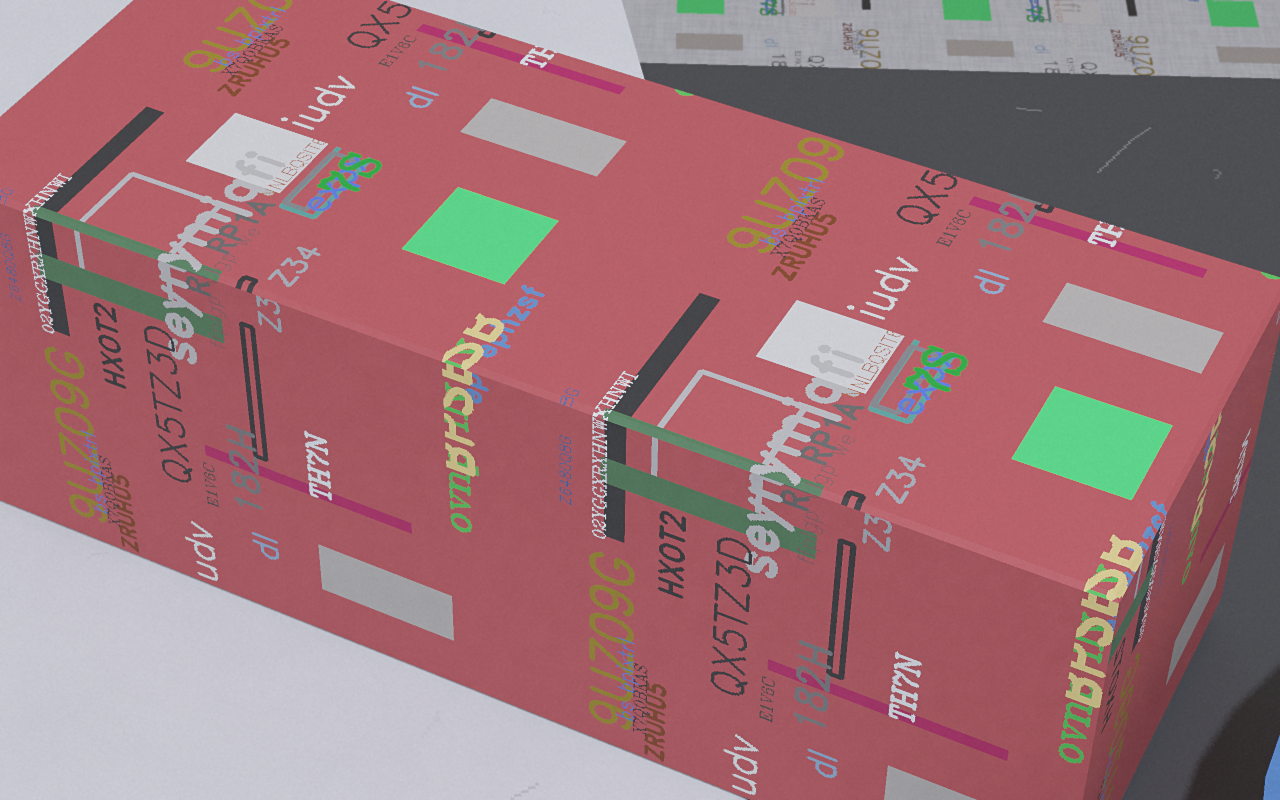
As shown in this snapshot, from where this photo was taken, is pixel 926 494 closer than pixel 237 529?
Yes

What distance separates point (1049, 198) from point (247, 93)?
17.2 cm

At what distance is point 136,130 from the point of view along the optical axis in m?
0.44

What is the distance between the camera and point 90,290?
1.409ft

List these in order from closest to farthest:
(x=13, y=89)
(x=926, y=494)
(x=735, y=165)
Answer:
(x=926, y=494) → (x=735, y=165) → (x=13, y=89)

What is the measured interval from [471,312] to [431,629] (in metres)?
0.06

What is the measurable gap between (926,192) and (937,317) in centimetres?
2.9

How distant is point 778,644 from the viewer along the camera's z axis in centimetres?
40.5

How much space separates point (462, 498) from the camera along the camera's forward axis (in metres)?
0.42

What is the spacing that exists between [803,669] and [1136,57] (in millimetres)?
1725

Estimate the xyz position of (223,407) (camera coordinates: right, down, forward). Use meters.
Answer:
(-0.063, 0.001, 0.432)

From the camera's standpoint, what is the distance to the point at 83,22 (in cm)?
58.0

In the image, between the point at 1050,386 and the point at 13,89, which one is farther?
the point at 13,89

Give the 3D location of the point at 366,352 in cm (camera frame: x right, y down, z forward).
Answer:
(-3.9, -0.7, 40.8)

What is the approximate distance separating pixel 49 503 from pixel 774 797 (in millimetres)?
132

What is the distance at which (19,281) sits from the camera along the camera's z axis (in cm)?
43.6

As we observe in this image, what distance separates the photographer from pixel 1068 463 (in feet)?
1.27

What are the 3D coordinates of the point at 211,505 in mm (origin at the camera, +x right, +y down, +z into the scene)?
(-68, 17, 449)

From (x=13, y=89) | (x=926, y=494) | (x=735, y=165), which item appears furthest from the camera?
(x=13, y=89)

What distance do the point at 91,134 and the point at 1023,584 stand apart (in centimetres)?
16.3

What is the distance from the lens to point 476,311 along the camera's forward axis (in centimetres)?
40.9

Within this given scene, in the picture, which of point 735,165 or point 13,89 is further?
point 13,89

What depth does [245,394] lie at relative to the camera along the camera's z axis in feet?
1.40
